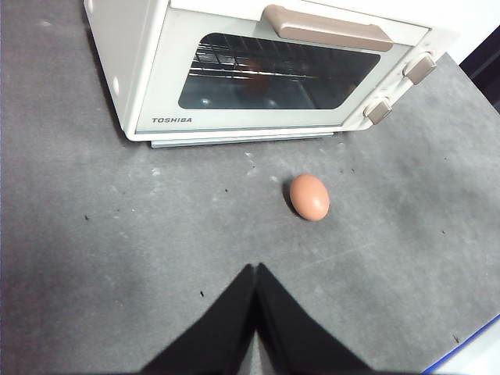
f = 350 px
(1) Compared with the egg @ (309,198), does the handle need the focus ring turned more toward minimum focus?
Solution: yes
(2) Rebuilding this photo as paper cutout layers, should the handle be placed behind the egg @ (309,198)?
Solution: no
